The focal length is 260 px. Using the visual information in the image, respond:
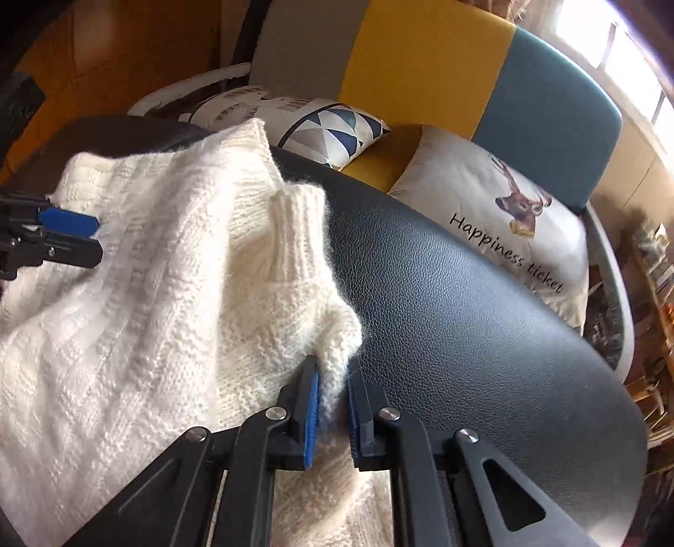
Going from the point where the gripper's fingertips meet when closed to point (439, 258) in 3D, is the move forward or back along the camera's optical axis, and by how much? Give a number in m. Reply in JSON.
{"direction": "forward", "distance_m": 0.058}

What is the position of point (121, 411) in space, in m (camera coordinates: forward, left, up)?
(0.078, 0.092, -0.052)

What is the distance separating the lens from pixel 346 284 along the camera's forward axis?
0.534 feet

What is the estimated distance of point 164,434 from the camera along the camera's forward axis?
82 mm

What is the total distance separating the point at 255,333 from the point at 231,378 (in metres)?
0.024

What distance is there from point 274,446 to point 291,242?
92 mm

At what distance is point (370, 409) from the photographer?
0.259ft

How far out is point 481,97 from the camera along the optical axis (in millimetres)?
419

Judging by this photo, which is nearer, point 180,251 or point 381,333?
point 180,251

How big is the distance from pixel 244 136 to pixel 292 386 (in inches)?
6.48

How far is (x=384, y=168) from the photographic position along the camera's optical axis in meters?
0.572

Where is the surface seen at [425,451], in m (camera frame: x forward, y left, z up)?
(0.056, -0.025, -0.041)

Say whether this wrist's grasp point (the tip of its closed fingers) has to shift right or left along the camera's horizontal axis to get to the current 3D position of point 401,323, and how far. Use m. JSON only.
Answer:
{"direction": "right", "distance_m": 0.042}

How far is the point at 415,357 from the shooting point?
0.144 m

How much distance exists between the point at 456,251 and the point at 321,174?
136 millimetres

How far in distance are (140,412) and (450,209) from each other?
49.8 cm

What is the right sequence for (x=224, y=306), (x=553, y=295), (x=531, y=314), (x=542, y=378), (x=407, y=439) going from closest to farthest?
(x=407, y=439) → (x=224, y=306) → (x=542, y=378) → (x=531, y=314) → (x=553, y=295)

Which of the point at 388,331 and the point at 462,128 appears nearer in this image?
the point at 388,331

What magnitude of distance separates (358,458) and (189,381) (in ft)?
0.245

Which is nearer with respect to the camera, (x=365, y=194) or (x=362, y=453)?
(x=362, y=453)

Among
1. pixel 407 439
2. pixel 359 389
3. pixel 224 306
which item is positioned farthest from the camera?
pixel 224 306

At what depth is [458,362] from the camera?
145 mm

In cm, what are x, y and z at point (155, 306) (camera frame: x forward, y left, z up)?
(10.0, 8.1, -0.6)

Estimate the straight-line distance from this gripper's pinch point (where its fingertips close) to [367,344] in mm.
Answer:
26

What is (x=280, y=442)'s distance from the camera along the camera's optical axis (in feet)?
0.213

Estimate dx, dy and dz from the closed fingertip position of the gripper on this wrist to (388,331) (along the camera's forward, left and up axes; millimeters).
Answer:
(21, -32, 14)

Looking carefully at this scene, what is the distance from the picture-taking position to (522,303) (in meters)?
0.180
